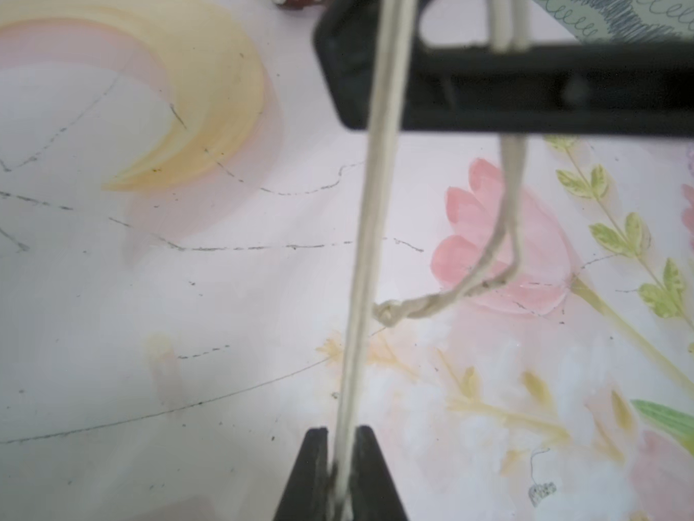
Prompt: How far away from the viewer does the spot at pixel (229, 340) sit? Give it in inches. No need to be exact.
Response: 6

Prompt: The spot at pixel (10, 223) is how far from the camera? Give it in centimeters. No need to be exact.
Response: 15

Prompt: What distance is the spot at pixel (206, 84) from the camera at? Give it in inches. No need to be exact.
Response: 8

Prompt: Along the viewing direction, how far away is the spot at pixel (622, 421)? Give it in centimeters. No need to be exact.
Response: 21

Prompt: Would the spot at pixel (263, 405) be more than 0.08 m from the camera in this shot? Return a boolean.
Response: true

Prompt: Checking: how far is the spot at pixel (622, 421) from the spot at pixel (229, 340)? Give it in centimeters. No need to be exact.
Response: 23

